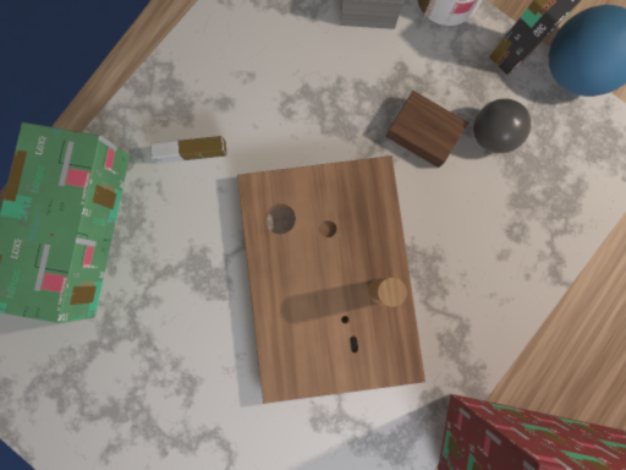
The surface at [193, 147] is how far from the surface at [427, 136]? 186 mm
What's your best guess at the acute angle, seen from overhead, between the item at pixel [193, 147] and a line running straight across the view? 6°
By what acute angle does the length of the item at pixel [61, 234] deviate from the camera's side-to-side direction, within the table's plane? 80°
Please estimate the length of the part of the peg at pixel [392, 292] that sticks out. 57 mm
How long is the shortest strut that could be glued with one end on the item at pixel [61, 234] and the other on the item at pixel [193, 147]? 23 mm
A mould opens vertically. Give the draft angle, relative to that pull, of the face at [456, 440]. 0°
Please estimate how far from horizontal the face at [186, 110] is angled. 0°
